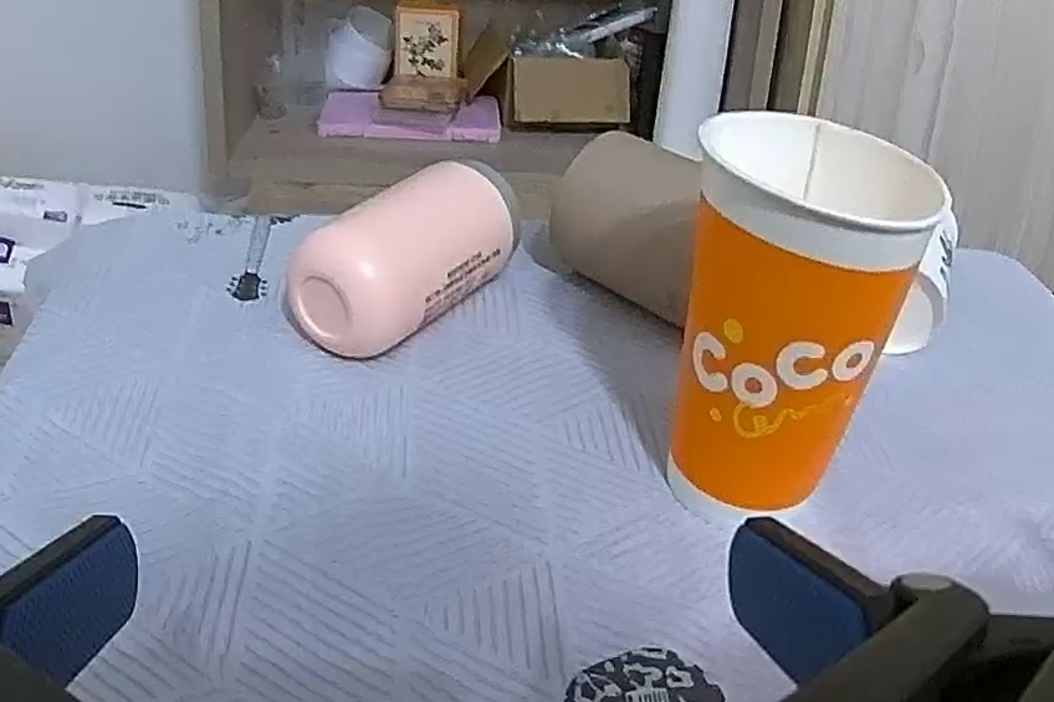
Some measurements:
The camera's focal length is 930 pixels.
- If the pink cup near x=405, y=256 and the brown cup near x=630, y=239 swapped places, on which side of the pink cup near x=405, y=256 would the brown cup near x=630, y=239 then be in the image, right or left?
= left
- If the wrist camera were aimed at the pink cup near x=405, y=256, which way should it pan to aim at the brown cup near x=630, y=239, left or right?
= right
